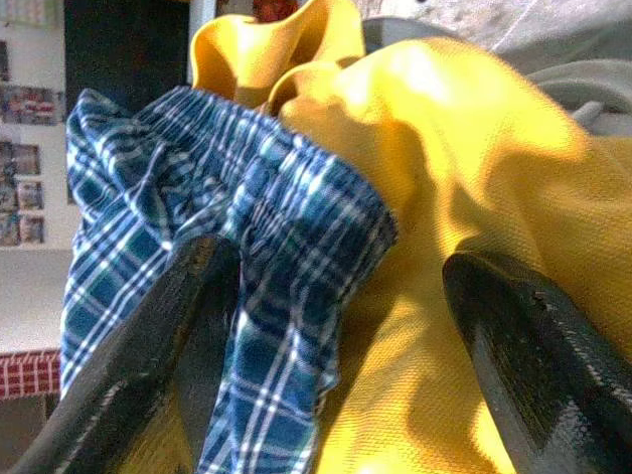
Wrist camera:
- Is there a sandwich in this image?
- no
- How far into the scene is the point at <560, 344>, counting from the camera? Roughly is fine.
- 6 cm
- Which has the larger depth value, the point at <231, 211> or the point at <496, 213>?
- the point at <231, 211>
